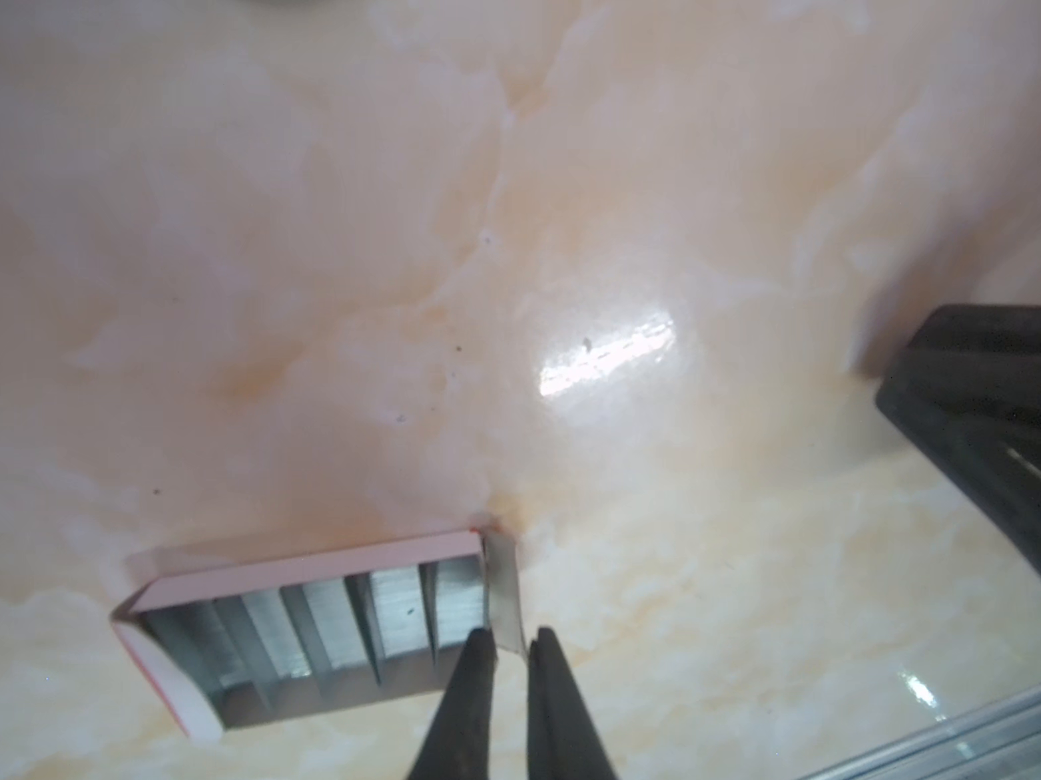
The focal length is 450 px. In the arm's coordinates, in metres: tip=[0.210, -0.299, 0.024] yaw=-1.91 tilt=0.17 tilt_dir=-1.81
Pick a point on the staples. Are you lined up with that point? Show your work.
Staples: at (314, 623)
Going straight down, the gripper lands at: (494, 598)
Gap right in the image ≈ -0.041 m
Gap up in the image ≈ -0.001 m
Image right, in the arm's axes = (cos(yaw), sin(yaw)) = (cos(-1.91), sin(-1.91)) = (-0.333, -0.943)
Image up, in the arm's axes = (-sin(yaw), cos(yaw)) = (0.943, -0.333)
Move = gap right * image right + gap up * image up = -0.041 * (-0.333, -0.943) + (-0.001) * (0.943, -0.333) = (0.013, 0.039) m
Goal = tip + move = (0.210, -0.299) + (0.013, 0.039) = (0.223, -0.260) m
Distance to move = sqrt(0.013^2 + 0.039^2) = 0.041 m
Lined up (within 0.02 m)? 0.041 >= 0.02, so no
